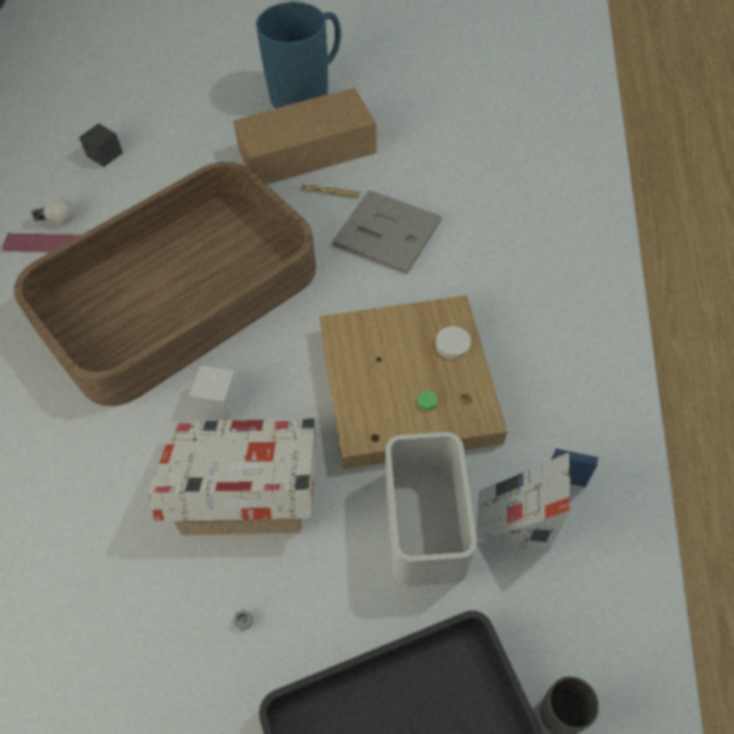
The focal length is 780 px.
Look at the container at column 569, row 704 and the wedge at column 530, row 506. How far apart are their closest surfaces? Roughly 0.125 m
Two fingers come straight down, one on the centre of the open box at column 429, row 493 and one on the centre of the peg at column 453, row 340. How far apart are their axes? Roughly 0.197 m
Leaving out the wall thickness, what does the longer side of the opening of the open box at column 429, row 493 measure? Roughly 0.115 m
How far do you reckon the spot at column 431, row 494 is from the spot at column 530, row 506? Roughly 0.109 m
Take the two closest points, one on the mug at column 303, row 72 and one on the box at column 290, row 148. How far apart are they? Roughly 0.032 m
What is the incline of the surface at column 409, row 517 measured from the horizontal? Roughly 0 deg
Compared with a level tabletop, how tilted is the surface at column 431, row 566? Roughly 90 deg
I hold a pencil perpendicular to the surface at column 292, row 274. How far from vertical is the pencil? Roughly 90 deg
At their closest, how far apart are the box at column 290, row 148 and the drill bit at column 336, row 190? Roughly 0.023 m
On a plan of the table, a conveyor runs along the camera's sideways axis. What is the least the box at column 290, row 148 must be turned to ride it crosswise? Roughly 70 deg
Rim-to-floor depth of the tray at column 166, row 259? Roughly 0.049 m
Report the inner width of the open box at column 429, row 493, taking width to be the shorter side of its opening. Roughly 0.065 m
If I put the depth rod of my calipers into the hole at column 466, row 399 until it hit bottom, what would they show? Roughly 0.006 m
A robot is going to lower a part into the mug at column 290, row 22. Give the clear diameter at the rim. Roughly 0.087 m
